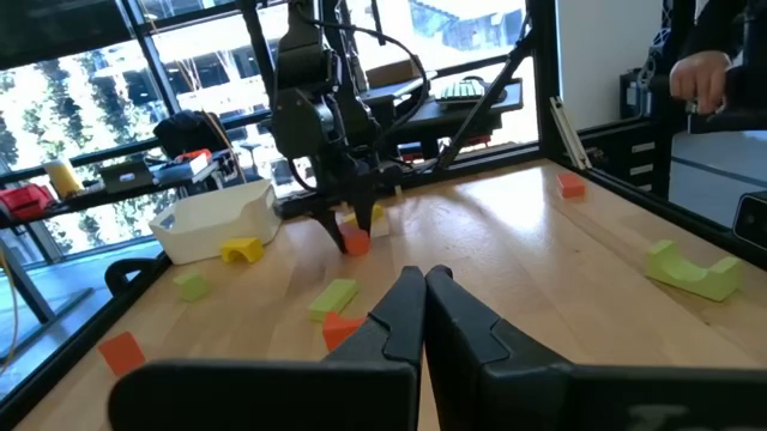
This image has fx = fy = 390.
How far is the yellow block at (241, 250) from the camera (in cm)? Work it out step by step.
Actual size ≈ 6.6 cm
Opposite edges: (221, 250), (263, 250)
Size in the image = 263 − 221 = 42 px
Distance = focal length × actual size / size in the image = 390 × 6.6 / 42 = 61.3 cm
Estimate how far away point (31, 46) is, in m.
3.006
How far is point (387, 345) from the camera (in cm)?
6.3
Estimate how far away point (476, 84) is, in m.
1.258
